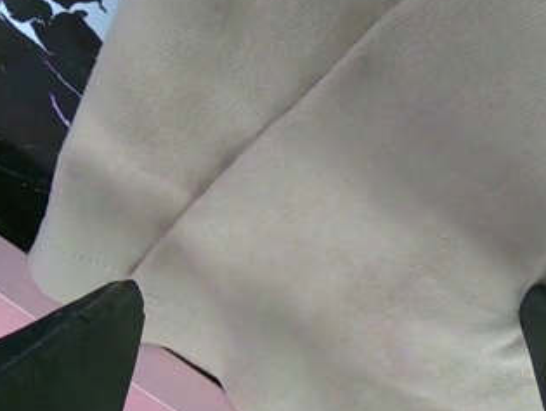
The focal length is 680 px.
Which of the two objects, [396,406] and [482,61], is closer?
[482,61]

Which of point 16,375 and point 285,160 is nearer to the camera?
point 16,375

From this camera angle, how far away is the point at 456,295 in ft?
0.485

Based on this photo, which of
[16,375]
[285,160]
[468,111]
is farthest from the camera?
[285,160]

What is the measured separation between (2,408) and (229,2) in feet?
0.248

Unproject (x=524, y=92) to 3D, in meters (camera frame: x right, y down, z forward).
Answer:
(0.042, -0.019, 0.110)

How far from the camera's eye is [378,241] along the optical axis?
146mm

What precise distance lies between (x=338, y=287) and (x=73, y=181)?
0.226 ft

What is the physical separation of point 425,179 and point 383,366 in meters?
0.066

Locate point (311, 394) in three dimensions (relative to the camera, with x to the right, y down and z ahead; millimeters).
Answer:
(12, 56, 200)

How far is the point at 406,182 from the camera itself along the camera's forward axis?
13.4 cm

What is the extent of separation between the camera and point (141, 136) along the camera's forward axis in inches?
6.00

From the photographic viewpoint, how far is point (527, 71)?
0.108 m

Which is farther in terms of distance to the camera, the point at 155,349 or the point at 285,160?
the point at 155,349

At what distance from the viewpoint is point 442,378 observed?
0.170 meters

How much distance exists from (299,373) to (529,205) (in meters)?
0.096

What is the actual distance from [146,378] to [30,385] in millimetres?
121

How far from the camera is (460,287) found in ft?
0.478

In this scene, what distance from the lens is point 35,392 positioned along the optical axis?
10.1 centimetres

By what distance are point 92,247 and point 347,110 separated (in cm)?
8.8

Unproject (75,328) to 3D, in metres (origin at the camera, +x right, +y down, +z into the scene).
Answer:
(-0.033, 0.021, 0.116)

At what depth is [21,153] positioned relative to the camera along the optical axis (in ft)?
0.678

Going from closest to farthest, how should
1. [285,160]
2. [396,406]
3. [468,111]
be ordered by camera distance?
[468,111], [285,160], [396,406]
